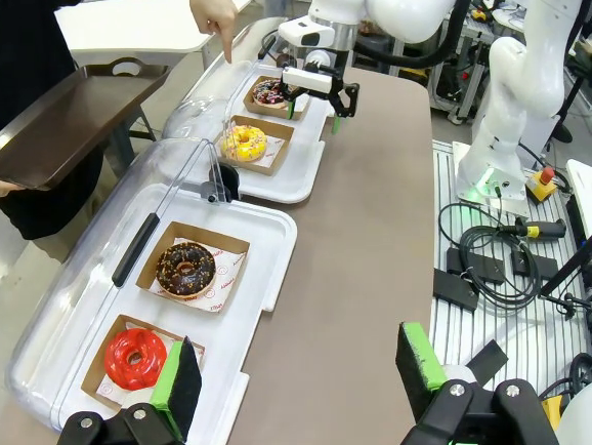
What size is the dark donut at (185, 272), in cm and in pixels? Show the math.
Physical size ≈ 9.0 cm
Opposite edges: (165, 290), (205, 249)
Size in the image = sqrt((205 - 165)^2 + (290 - 249)^2) = 57 px
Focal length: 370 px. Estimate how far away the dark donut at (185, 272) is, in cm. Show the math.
Distance = focal length * physical size / size in the image = 370 * 9.0 / 57 = 58.4 cm
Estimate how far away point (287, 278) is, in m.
0.581
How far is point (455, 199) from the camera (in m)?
0.873
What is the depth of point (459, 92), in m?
2.160
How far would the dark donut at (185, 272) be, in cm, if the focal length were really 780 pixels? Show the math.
Distance = focal length * physical size / size in the image = 780 * 9.0 / 57 = 123.2 cm
